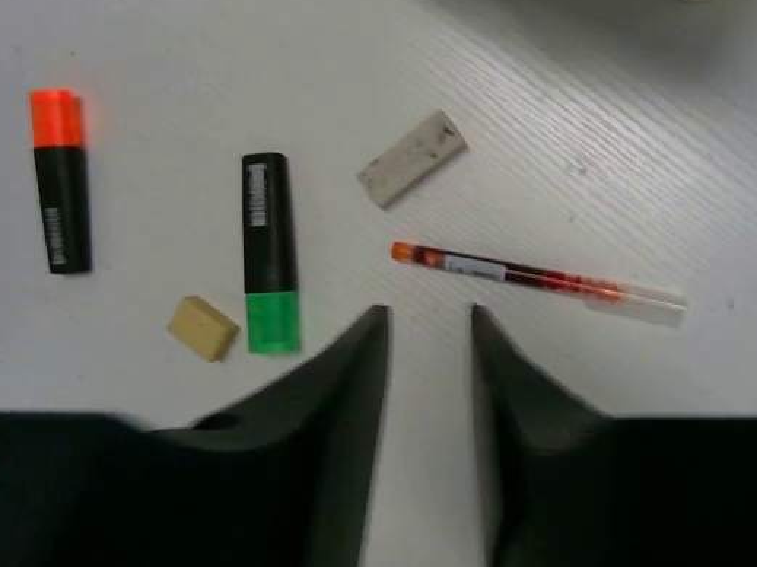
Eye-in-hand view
- How much lateral travel brings the tool tip in line with the tan eraser @ <199, 325>?
- left 13.2 centimetres
- In this image, is the whitish eraser @ <435, 140> less than 7 centimetres from the tips of the fingers? (Y/N)
- N
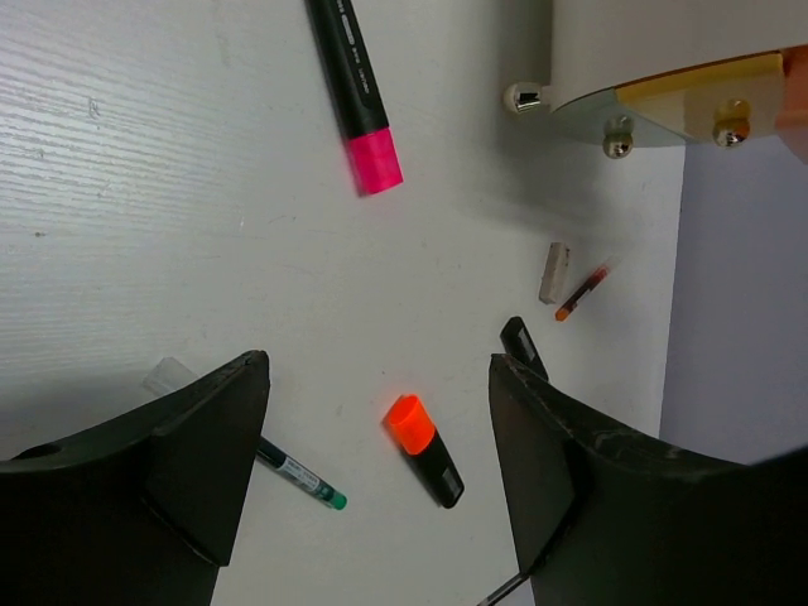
- How much lateral travel brings the tool tip in line with the orange highlighter @ <408, 422>?
- right 1.4 centimetres
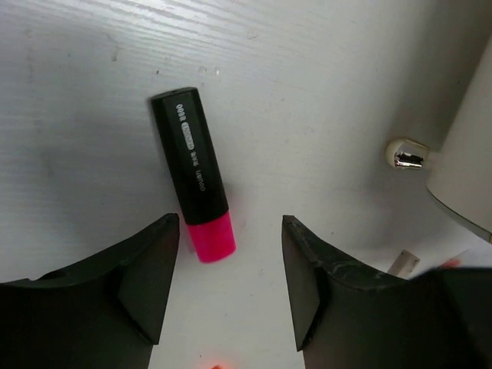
- How much lateral travel brings the tool tip in line with the highlighter @ <177, 108>?
- left 2.5 centimetres
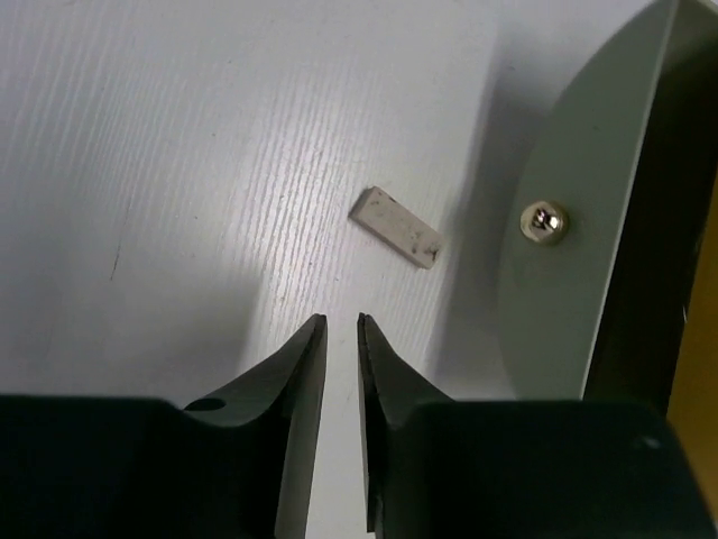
- How much lateral travel brings the tool tip in line with the small whitish eraser block @ <377, 212>?
- right 1.5 centimetres
